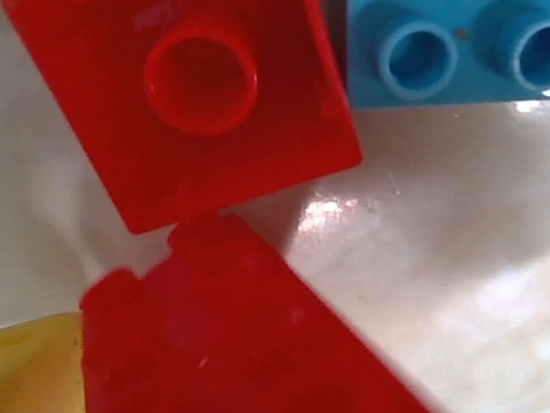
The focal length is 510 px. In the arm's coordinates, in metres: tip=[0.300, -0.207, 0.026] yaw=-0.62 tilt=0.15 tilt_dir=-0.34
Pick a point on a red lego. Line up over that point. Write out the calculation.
Red lego: pixel (218, 361)
Where the gripper would land: (319, 300)
Offset right in the image ≈ -0.018 m
Offset up in the image ≈ 0.018 m (as if seen from straight overhead; perspective puts the point's pixel below the landing spot)
Image right, in the arm's axes = (cos(yaw), sin(yaw)) = (cos(-0.62), sin(-0.62)) = (0.814, -0.581)
Image up, in the arm's axes = (-sin(yaw), cos(yaw)) = (0.581, 0.814)
Move = offset right × image right + offset up × image up = -0.018 × (0.814, -0.581) + 0.018 × (0.581, 0.814) = (-0.004, 0.025) m
New position = tip + move = (0.300, -0.207) + (-0.004, 0.025) = (0.296, -0.182) m
Length of the move = √((-0.004)² + 0.025²) = 0.025 m
Already lined up (within 0.02 m)? 0.025 ≥ 0.02, so no
